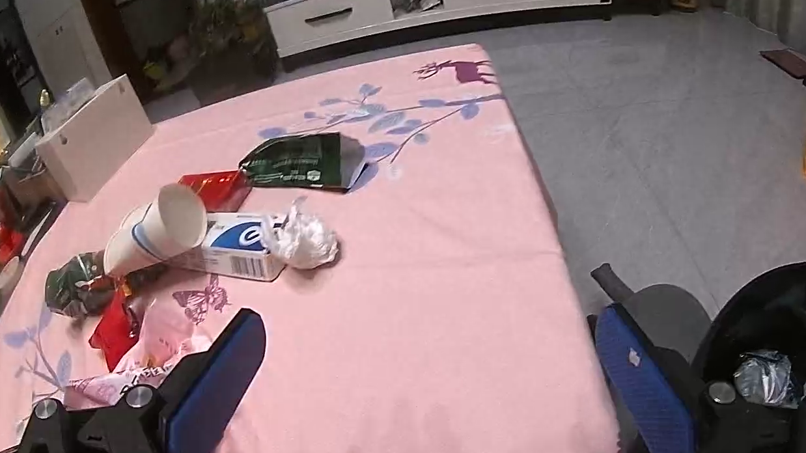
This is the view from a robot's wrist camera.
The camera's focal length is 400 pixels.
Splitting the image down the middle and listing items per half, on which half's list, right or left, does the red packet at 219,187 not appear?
Right.

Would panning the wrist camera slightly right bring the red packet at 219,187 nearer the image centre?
No.

